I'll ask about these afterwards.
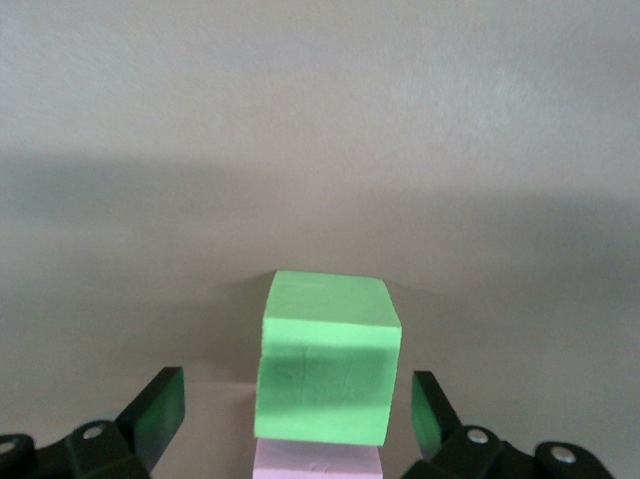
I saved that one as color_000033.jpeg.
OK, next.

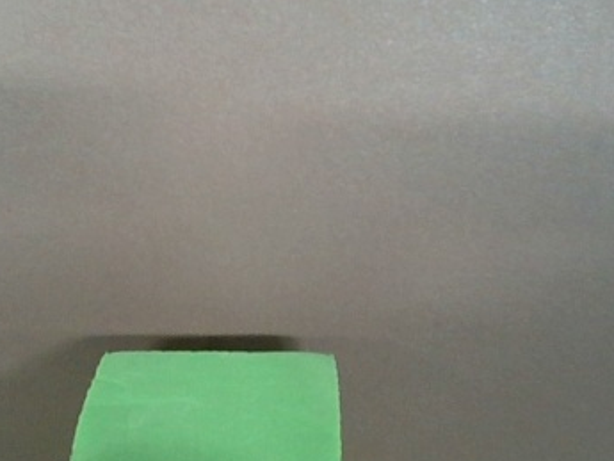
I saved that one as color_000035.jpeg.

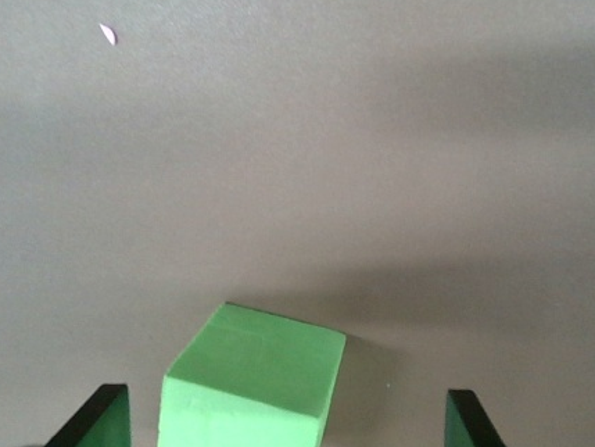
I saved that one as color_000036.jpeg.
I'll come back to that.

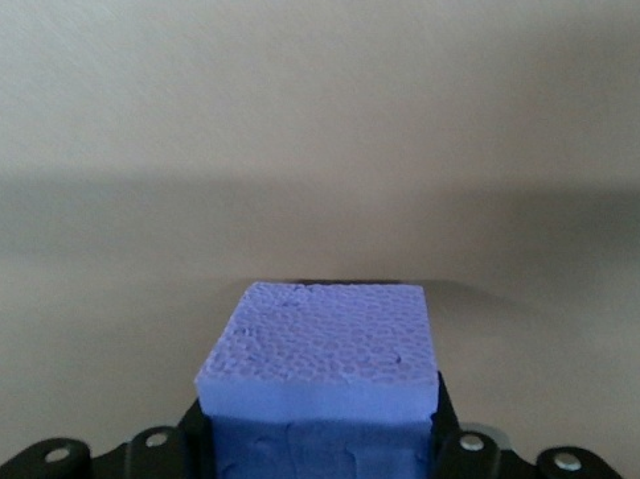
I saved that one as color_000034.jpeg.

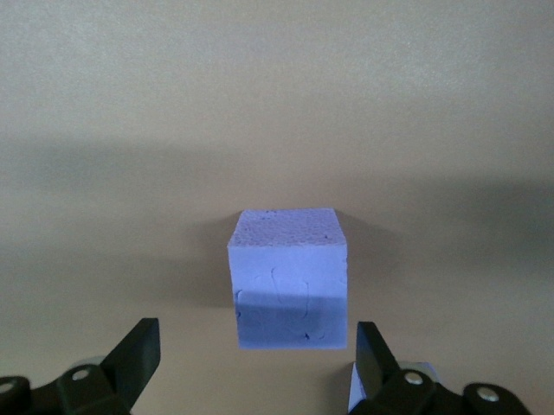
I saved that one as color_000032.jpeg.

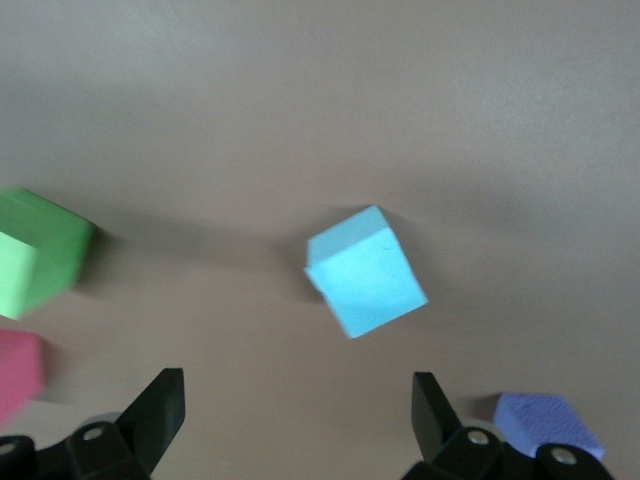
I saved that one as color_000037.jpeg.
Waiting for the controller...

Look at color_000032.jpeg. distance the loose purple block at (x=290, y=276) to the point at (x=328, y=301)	2.3 centimetres
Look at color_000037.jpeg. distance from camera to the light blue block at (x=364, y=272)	25.2 centimetres
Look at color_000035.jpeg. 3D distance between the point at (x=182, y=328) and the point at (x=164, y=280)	1.5 centimetres
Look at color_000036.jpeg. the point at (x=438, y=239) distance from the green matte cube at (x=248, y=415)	10.3 centimetres
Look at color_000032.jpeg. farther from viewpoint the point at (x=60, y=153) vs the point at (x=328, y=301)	The point at (x=60, y=153)
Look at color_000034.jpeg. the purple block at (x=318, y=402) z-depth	11.9 centimetres
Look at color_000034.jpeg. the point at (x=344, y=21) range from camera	16.8 centimetres
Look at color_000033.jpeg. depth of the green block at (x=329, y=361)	15.1 centimetres
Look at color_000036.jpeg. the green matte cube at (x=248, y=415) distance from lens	19.5 centimetres
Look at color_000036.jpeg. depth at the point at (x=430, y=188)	21.7 centimetres
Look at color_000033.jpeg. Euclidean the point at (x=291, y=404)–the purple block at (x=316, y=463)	3.4 centimetres
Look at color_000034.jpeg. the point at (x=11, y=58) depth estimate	17.9 centimetres
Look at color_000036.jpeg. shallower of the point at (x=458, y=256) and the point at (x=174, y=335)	The point at (x=458, y=256)
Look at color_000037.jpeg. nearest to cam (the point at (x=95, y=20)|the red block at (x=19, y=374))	The point at (x=95, y=20)
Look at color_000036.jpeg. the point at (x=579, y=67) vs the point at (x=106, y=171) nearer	The point at (x=579, y=67)
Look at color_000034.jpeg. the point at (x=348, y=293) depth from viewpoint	16.6 centimetres
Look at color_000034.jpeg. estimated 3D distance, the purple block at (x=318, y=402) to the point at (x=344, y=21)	12.1 centimetres
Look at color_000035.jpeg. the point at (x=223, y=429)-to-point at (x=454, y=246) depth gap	5.3 centimetres
